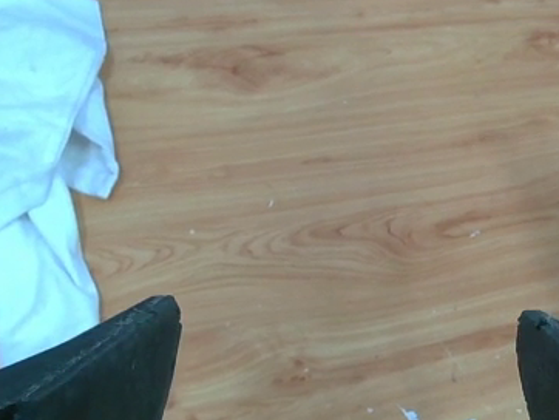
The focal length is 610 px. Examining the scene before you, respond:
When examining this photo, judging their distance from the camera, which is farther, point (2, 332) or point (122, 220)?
point (122, 220)

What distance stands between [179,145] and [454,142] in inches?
9.24

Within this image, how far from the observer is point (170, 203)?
47.4 centimetres

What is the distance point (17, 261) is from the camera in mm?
425

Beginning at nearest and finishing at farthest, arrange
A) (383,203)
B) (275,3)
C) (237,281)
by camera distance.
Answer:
(237,281)
(383,203)
(275,3)

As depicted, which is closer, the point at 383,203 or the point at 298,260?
the point at 298,260

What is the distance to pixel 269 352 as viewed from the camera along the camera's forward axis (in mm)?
417

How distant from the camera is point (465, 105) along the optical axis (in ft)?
1.790

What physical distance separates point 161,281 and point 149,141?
12.5cm

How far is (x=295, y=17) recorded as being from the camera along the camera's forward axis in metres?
0.588

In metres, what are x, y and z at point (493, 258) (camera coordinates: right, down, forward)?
(0.170, 0.039, 0.464)

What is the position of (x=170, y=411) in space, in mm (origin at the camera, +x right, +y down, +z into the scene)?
(-70, 131, 393)

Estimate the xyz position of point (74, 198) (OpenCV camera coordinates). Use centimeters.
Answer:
(-15.2, -0.8, 47.0)

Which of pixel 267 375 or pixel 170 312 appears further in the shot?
pixel 267 375

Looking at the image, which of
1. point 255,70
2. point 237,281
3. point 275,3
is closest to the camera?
point 237,281

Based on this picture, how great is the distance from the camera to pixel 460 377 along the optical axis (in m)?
0.413

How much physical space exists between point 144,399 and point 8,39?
425 mm

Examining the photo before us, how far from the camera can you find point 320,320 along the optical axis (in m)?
0.430

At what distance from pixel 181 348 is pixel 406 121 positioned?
0.275m

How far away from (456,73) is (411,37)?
2.28 inches

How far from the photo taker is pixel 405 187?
1.623 feet

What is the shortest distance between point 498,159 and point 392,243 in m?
0.134

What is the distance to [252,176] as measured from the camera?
1.609 feet
